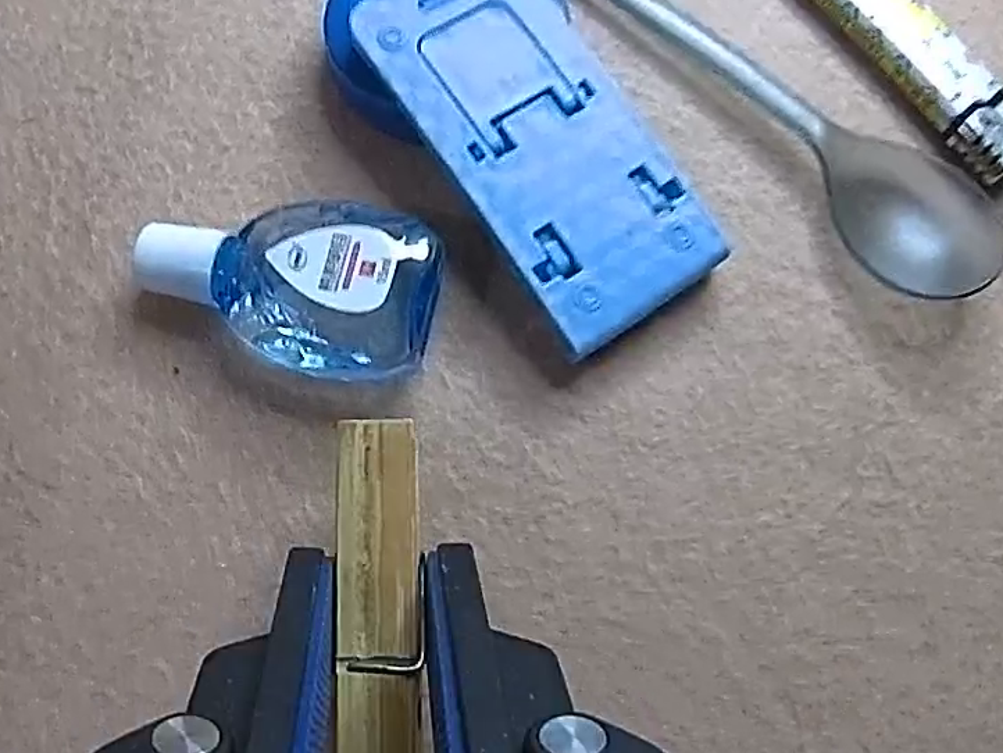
Which way in the image would the grey spoon located at 917,222 need to slide to cover the blue eye-drop bottle located at 322,292, left or right? -> Left
Someone behind the camera has a finger on the blue eye-drop bottle located at 322,292. Should I tell them to slide it left or right to reach the grey spoon located at 917,222? -> Right
